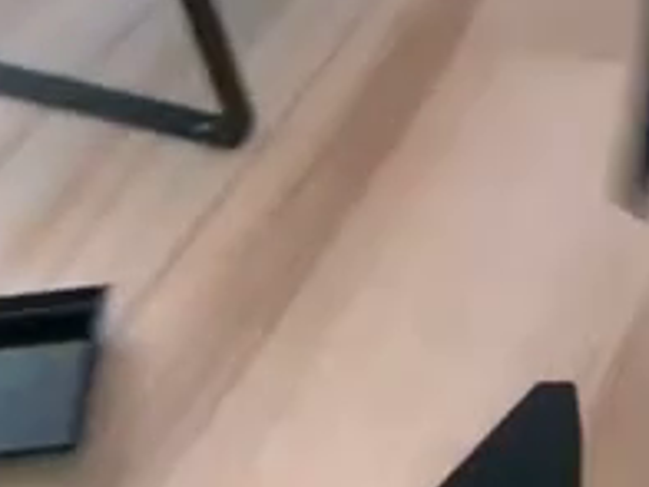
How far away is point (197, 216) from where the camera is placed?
1.335 feet

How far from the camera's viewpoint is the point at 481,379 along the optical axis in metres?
0.333

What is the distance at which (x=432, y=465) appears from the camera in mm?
317

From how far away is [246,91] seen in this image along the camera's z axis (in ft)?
1.468

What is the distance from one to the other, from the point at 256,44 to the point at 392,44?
0.192 feet

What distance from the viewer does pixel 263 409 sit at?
344mm

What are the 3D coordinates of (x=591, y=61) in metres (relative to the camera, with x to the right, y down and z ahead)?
(0.106, -0.073, 0.418)

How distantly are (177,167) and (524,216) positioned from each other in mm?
137

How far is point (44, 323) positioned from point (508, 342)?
0.152 m

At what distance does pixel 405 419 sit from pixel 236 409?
5.4 cm

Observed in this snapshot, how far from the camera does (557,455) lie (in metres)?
0.084

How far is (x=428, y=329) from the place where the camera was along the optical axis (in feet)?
1.146

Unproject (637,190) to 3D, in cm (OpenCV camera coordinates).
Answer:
(7.2, -1.2, 24.0)

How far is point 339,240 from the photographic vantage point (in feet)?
1.261

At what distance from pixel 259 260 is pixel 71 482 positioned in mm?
96

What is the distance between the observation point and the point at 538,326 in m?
0.341

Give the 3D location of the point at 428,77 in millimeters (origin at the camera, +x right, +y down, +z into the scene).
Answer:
(43, -66, 432)
